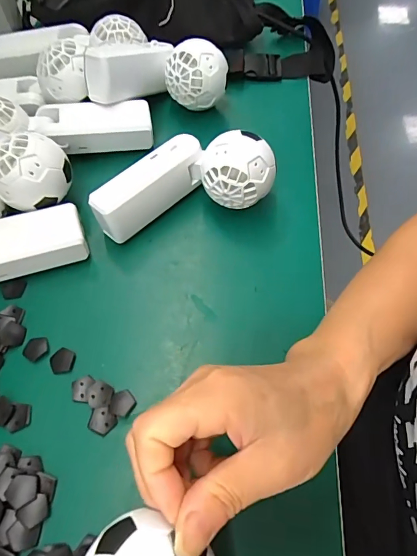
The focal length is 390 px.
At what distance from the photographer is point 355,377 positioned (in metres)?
0.210

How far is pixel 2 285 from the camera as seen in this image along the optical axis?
0.314 metres

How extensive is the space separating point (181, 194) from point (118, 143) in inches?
3.49

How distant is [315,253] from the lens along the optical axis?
1.126ft

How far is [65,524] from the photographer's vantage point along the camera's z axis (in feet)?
0.790

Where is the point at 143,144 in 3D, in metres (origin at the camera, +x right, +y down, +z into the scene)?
(-0.064, -0.131, 0.381)

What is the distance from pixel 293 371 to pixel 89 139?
0.289 m

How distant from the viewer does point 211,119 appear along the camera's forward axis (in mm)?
432

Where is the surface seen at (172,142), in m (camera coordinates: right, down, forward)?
(-0.030, -0.114, 0.326)

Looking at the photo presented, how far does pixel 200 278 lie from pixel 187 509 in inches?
7.31

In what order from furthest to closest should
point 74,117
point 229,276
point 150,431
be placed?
point 74,117 > point 229,276 > point 150,431

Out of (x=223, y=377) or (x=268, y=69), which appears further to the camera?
(x=268, y=69)

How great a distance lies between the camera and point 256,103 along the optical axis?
441 millimetres

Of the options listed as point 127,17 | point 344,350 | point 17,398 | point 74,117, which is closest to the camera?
point 344,350

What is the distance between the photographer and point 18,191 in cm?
30.2

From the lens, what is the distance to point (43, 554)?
0.232m

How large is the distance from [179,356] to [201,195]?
0.486 ft

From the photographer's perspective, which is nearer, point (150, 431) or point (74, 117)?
point (150, 431)

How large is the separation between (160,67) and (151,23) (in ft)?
0.325

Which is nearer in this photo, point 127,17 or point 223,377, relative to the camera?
point 223,377

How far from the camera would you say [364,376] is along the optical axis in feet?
0.697

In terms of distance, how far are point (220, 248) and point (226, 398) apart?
182mm

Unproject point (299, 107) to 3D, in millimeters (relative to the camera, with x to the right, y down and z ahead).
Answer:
(106, -198, 449)
